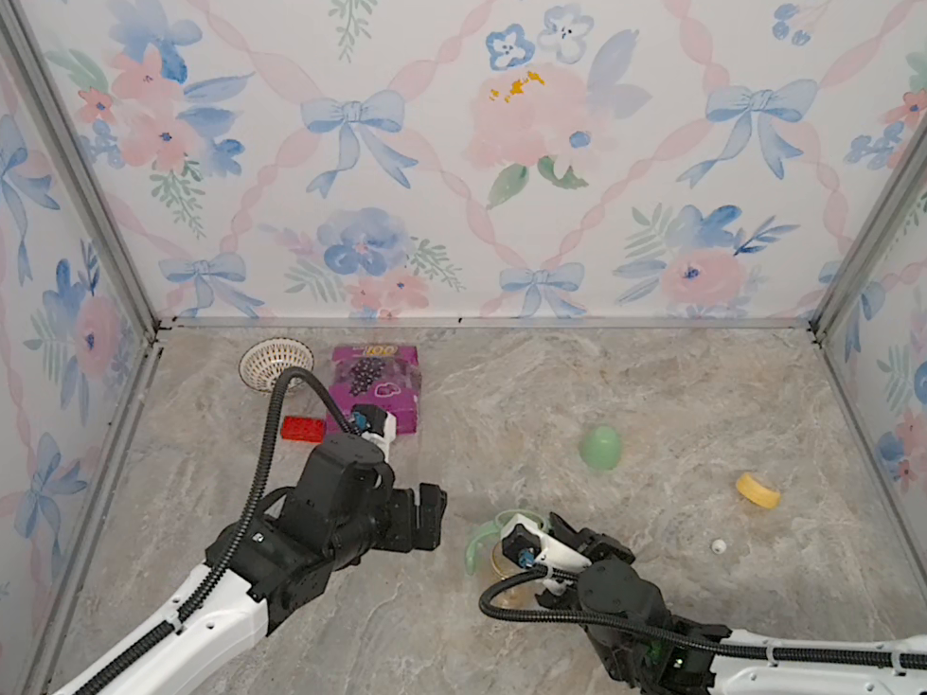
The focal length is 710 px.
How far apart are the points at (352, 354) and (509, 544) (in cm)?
49.8
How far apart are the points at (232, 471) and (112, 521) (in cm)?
17.6
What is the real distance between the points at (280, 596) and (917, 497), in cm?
95.9
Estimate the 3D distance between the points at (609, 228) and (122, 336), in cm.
83.4
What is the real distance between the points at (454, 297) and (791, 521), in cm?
63.4
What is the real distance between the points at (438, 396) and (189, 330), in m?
0.459
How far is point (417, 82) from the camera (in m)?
0.950
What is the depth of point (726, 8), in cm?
88.1
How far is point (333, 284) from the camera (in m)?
1.218
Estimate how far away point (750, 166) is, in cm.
104.1
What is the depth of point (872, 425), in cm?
116.0
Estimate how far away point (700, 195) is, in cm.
107.8
